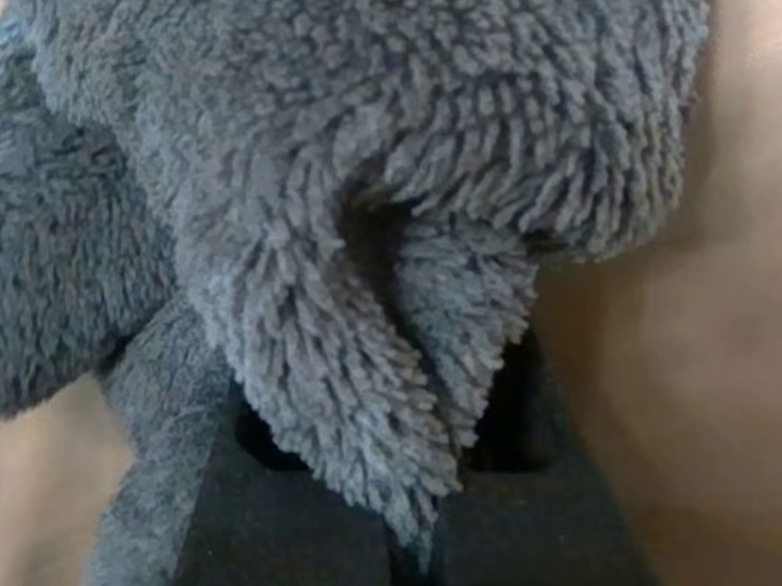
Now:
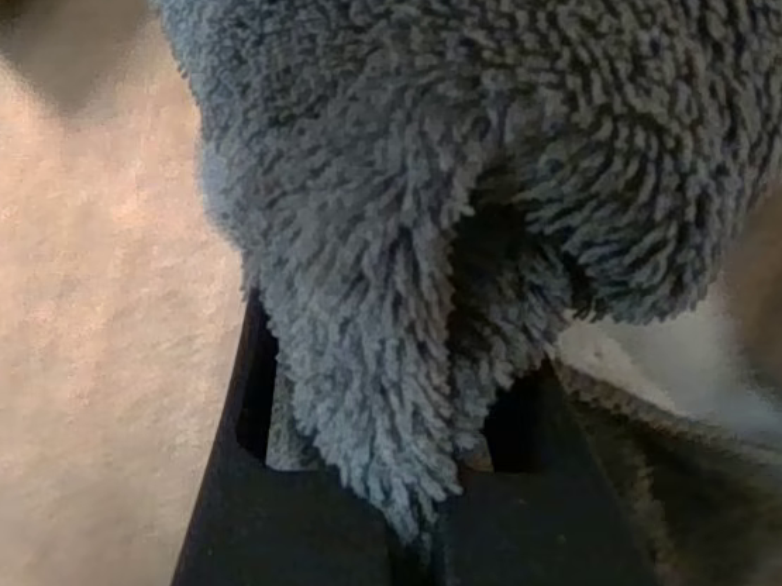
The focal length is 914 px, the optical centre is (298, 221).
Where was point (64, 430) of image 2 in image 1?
out of view
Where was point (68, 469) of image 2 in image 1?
out of view
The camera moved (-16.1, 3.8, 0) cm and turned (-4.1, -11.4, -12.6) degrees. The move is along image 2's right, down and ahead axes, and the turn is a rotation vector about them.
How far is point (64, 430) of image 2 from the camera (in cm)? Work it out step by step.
Match in image 1: out of view, so can't triangulate
Estimated depth ≈ 37.2 cm
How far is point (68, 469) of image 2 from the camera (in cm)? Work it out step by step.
Match in image 1: out of view, so can't triangulate
Estimated depth ≈ 37.7 cm
